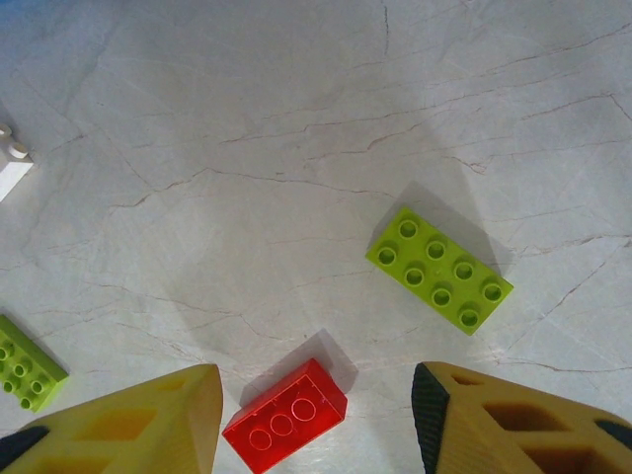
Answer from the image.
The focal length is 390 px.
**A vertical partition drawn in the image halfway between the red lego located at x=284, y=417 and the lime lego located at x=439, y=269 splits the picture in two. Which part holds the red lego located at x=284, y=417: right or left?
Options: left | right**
left

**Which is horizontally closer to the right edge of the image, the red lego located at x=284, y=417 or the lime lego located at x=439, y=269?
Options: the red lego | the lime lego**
the lime lego

